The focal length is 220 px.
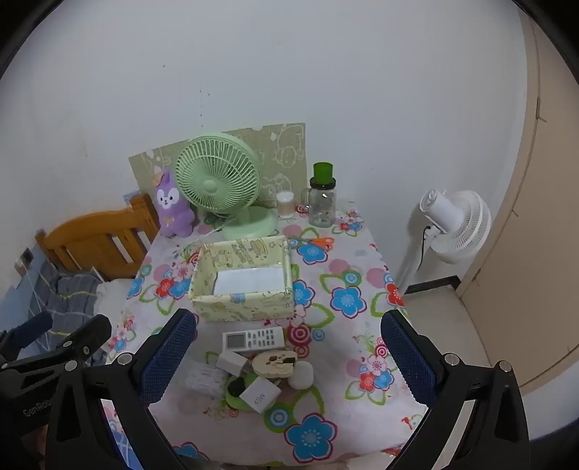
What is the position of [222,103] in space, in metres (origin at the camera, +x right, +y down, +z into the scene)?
(-0.187, -0.413, 0.523)

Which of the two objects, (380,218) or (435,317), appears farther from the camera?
(435,317)

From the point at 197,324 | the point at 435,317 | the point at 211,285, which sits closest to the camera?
the point at 197,324

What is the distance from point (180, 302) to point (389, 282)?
51.4 cm

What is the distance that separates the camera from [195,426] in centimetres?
28.3

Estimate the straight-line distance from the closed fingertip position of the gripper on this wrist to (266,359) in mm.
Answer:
292

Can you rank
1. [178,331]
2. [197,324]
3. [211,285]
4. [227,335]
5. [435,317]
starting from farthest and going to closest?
[435,317] > [211,285] > [197,324] > [227,335] > [178,331]

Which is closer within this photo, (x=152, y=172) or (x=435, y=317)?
(x=152, y=172)

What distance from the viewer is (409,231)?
0.901 m

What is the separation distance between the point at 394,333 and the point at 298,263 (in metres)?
0.476

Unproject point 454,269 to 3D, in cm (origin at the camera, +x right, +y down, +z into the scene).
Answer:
(111.0, 14.7, 117.6)

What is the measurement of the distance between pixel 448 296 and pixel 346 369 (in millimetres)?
1319

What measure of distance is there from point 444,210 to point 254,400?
2.492ft

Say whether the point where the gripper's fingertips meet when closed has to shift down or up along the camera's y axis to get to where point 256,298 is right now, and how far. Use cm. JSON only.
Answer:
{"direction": "down", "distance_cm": 5.4}

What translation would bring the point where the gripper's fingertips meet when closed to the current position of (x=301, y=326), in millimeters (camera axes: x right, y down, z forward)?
(26, 125, 308)

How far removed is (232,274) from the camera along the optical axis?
538 mm

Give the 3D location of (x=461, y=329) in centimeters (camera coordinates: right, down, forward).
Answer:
(110.3, 51.9, 103.0)

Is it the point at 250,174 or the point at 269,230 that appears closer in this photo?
the point at 250,174

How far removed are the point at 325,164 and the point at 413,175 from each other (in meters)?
0.410

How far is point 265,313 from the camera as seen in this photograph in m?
0.425

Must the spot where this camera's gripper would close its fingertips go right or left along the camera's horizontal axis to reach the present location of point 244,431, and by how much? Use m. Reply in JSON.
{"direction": "left", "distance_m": 0.076}

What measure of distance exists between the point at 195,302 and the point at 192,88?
57.5 cm

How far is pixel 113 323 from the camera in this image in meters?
0.506

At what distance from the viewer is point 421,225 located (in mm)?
882

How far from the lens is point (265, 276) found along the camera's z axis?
53.0 centimetres

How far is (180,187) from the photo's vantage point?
50.7cm

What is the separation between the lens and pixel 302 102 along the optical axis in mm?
542
